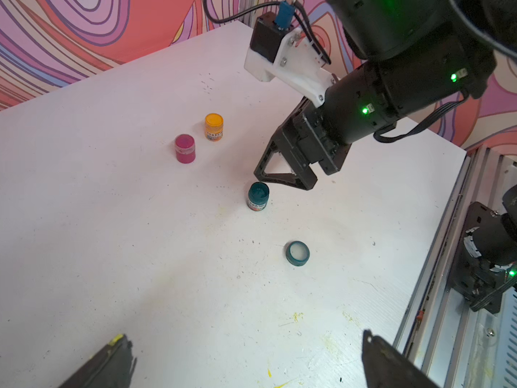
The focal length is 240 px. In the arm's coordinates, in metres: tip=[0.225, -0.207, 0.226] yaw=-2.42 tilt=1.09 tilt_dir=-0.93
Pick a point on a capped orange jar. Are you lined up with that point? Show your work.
Capped orange jar: pixel (213, 126)
Where the gripper would land if lowered straight down: (218, 377)
Offset right in the picture ≈ -0.030 m
Offset up in the picture ≈ 0.351 m
Picture right, in the arm's axes = (cos(yaw), sin(yaw)) = (cos(-2.42), sin(-2.42)) = (-0.751, -0.661)
Picture up, in the arm's axes = (-sin(yaw), cos(yaw)) = (0.661, -0.751)
Move = offset right * picture right + offset up * picture up = -0.030 * (-0.751, -0.661) + 0.351 * (0.661, -0.751) = (0.255, -0.244) m
New position = tip + move = (0.225, -0.207) + (0.255, -0.244) = (0.480, -0.451) m
Length of the move = sqrt(0.255^2 + (-0.244)^2) = 0.353 m
Lined up (within 0.02 m)? 0.353 >= 0.02, so no
